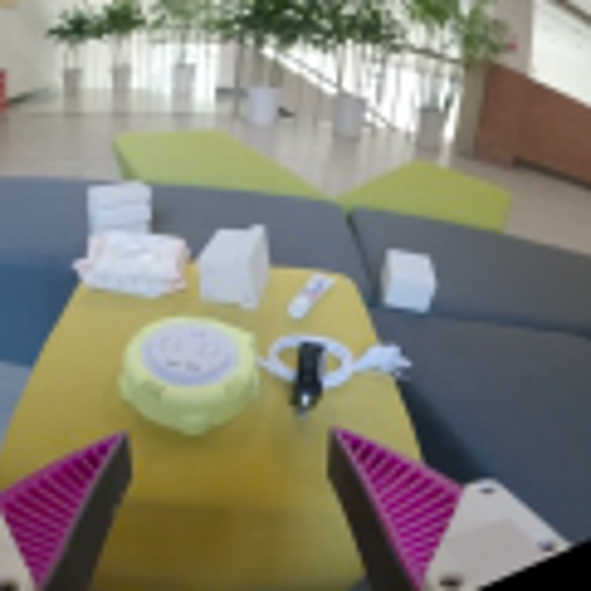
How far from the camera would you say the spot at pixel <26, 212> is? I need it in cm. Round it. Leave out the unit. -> 82
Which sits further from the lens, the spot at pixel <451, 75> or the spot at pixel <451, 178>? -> spot at pixel <451, 75>
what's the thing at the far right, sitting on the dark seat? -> It's a small white box-shaped object.
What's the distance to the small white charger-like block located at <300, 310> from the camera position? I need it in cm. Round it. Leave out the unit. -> 57
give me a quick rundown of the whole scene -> A gripper with magenta ribbed fingers points at a yellow surface holding several small items, including white boxy objects and a cable. Dark blue-grey seating surrounds it, with lime green seats behind. Potted plants line the bright background.
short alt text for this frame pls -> Gripper facing a cluttered yellow table
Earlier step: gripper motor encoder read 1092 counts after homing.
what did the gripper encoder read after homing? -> It read 1092 counts after homing.
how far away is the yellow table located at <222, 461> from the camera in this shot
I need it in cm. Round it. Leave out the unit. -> 36
